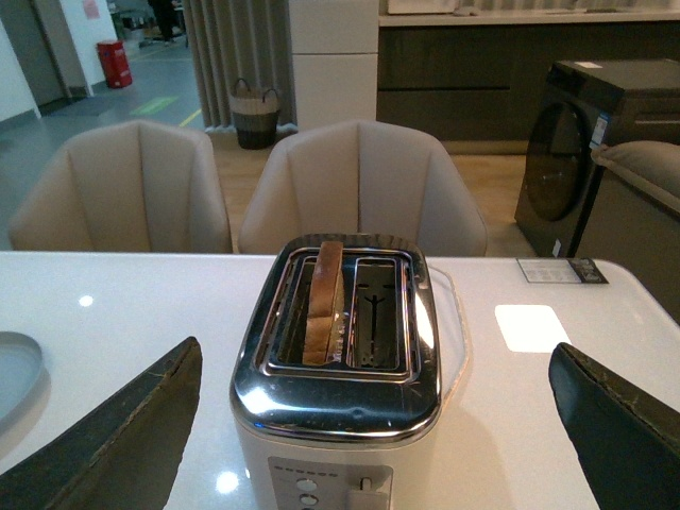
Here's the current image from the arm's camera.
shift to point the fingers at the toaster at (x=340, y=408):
8 millimeters left, 153 millimeters down
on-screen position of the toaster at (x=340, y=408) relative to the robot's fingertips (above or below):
below
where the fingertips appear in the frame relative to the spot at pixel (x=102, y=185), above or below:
below
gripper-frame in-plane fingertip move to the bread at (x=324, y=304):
21 millimeters left, 123 millimeters down
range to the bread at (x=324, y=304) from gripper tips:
227 millimeters
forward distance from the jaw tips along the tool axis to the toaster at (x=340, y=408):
115 millimeters
